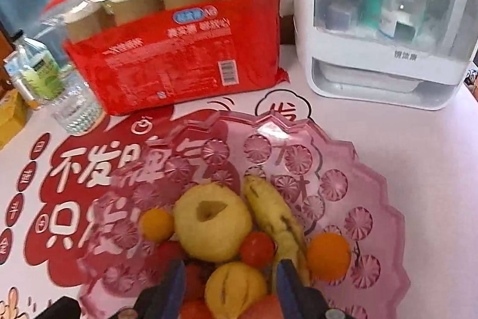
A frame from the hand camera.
- To fill a windowsill from end to end, which would you need a greater number of, the smaller yellow fruit at [156, 224] or the large yellow pear at [213, 220]?
- The smaller yellow fruit.
- If this photo were mirrored horizontally, which would appear on the left, the smaller yellow fruit at [156, 224] or the banana at [275, 219]?
- The banana.
- Could a hand that only just wraps around the large yellow pear at [213, 220] manage to wrap around the smaller yellow fruit at [156, 224]?
- Yes.
- If one sentence says the smaller yellow fruit at [156, 224] is not left of centre and another says the smaller yellow fruit at [156, 224] is not right of centre, which sentence is correct, the second or the first?
- The second.
